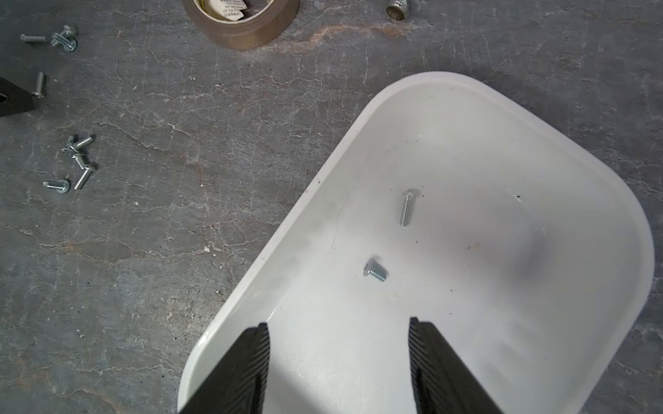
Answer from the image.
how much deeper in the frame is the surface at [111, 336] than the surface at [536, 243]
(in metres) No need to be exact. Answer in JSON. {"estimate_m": 0.04}
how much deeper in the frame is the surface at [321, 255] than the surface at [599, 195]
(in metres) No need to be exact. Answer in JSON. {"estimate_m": 0.07}
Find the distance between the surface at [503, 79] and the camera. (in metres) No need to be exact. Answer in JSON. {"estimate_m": 0.22}
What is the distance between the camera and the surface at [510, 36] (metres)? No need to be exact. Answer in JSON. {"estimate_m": 0.22}
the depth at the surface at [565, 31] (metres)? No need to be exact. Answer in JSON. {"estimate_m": 0.21}
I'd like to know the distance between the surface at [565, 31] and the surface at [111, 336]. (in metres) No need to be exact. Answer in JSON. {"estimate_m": 0.42}
